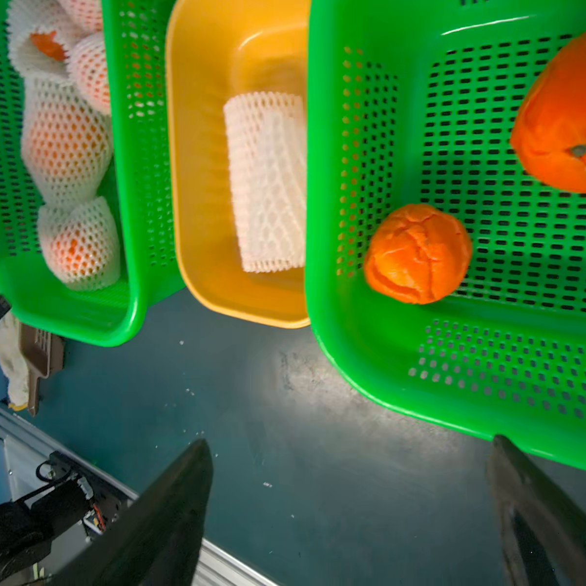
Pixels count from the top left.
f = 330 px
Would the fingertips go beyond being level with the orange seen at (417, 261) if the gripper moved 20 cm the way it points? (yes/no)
Yes.
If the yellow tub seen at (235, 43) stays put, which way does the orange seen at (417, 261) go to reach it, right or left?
Left.
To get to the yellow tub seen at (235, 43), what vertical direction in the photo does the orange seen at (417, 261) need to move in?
Up.
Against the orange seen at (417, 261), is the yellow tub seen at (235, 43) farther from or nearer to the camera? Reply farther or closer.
Farther.
